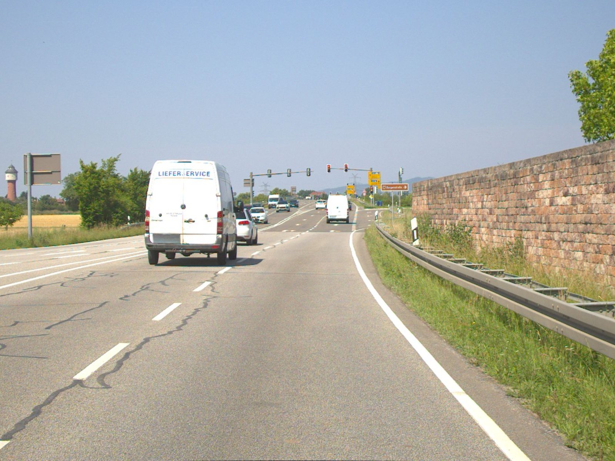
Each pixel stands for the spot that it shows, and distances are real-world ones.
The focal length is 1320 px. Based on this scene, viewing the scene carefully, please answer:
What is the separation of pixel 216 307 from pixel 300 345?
512 centimetres

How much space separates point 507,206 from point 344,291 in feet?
22.8

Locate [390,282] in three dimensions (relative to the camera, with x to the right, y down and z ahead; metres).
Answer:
(1.71, 1.05, 27.06)

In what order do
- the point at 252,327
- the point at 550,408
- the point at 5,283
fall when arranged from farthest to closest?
1. the point at 5,283
2. the point at 252,327
3. the point at 550,408

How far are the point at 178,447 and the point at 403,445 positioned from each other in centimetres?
145

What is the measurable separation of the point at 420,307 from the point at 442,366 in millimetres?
7408

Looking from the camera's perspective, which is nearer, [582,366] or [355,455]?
[355,455]

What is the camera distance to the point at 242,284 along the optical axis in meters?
25.3

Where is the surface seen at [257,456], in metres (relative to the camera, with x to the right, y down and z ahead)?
(-0.31, 1.38, 8.12)

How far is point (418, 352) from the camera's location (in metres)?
14.0

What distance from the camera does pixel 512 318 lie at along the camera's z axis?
600 inches

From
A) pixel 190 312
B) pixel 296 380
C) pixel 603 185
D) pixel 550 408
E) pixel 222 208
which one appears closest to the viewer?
pixel 550 408

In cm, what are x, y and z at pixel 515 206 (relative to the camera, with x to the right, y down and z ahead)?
(448, -52, 2840)

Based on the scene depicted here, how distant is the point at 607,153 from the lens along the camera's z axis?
20.3 m

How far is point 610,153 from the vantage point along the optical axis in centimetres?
1998

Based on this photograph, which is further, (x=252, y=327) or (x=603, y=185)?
(x=603, y=185)

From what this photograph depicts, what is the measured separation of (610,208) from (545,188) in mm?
5166

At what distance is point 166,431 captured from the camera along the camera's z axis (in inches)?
349

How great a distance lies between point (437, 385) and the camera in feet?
37.6

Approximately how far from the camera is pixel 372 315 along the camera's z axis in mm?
18661

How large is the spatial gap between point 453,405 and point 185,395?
2181 mm

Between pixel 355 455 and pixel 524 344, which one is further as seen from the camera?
pixel 524 344

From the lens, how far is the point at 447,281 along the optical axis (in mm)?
21562
